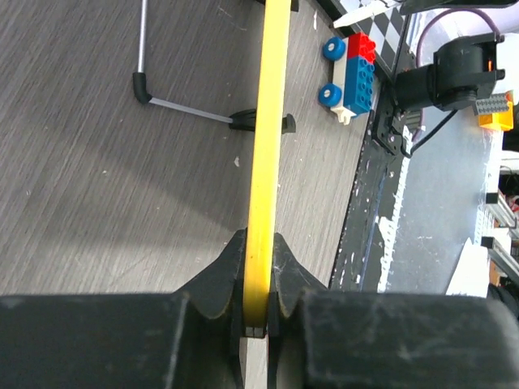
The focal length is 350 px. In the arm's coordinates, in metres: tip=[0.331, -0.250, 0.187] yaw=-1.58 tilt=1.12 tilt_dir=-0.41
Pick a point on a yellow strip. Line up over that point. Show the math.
Yellow strip: pixel (276, 22)
Going straight down, the gripper lands at: (123, 235)
Gap right in the picture ~ -0.038 m (measured in the arm's xy plane; from this camera angle, the point appears right of the landing spot)
Gap up in the picture ~ 0.054 m
Picture right, in the arm's axes = (cos(yaw), sin(yaw)) = (cos(-1.58), sin(-1.58)) = (-0.009, -1.000)
Picture up, in the arm's axes = (-sin(yaw), cos(yaw)) = (1.000, -0.009)
Move = gap right * picture right + gap up * picture up = -0.038 * (-0.009, -1.000) + 0.054 * (1.000, -0.009) = (0.054, 0.038) m
Target = tip + move = (0.331, -0.250) + (0.054, 0.038) = (0.385, -0.212) m
Length of the move = sqrt(0.054**2 + 0.038**2) = 0.066 m
Lined up to begin with (within 0.02 m)? 0.066 >= 0.02, so no
